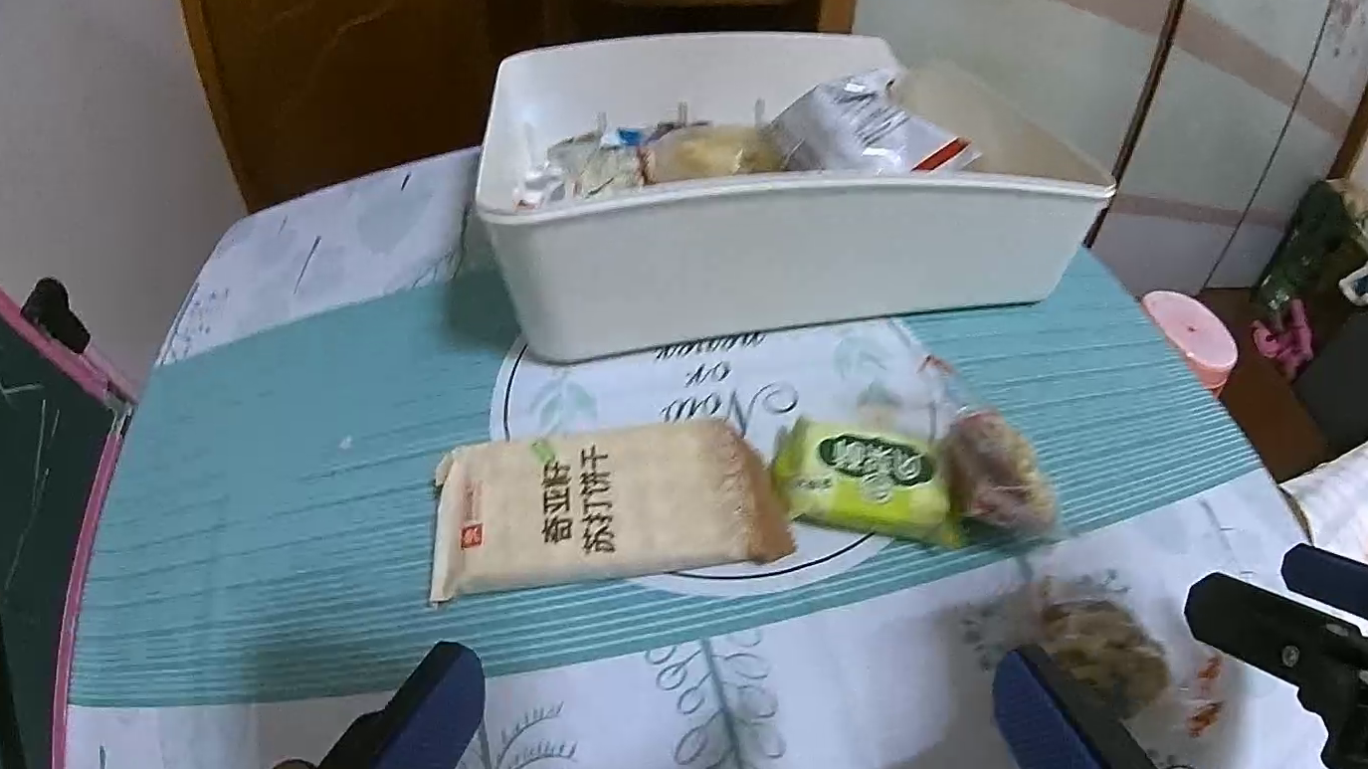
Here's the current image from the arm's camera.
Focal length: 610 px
To nest the green packet at (866, 480) onto the beige cracker pack, which horizontal direction must the green packet at (866, 480) move as the camera sees it: left or right?
Left

A person faces the camera. To push the green packet at (866, 480) toward the beige cracker pack, which way should they slide it, their left or right?
Right

